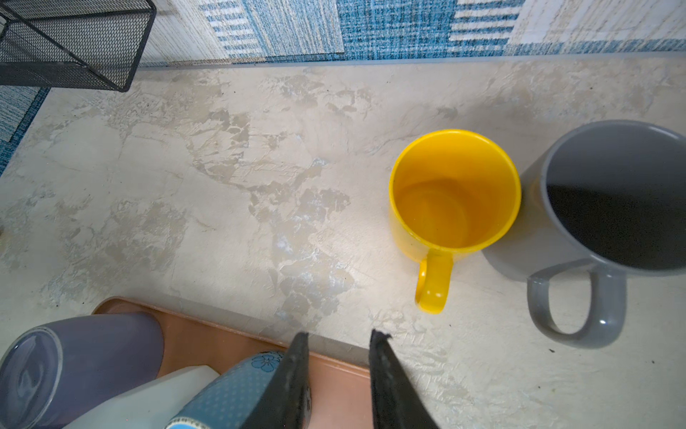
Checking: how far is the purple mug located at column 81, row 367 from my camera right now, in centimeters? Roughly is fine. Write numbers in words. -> nineteen centimetres
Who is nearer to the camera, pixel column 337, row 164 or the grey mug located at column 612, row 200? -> the grey mug located at column 612, row 200
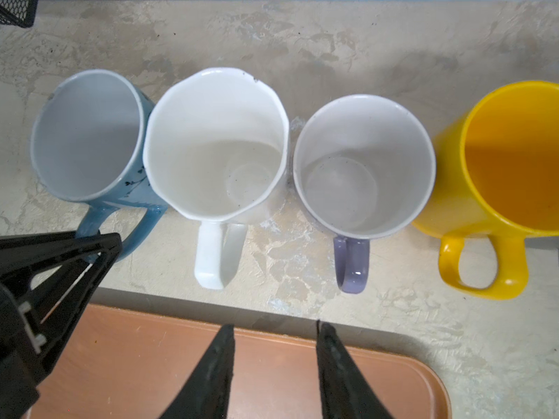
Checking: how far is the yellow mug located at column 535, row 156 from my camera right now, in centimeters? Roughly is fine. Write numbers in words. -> sixteen centimetres
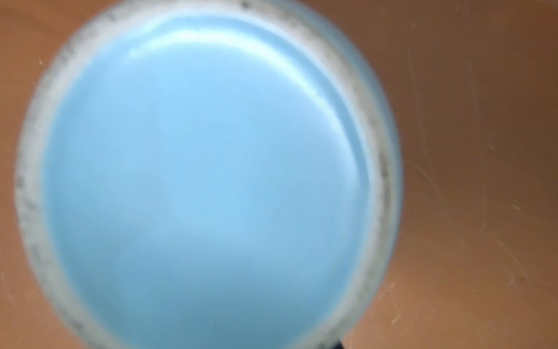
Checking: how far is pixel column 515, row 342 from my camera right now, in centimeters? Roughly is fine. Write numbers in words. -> sixteen centimetres
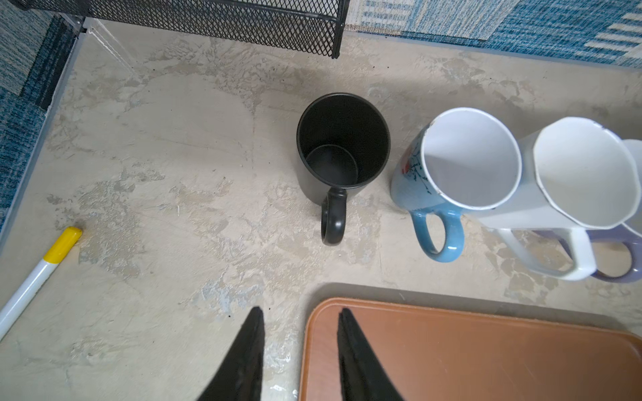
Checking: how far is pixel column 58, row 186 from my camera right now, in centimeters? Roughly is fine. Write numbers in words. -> twenty-seven centimetres
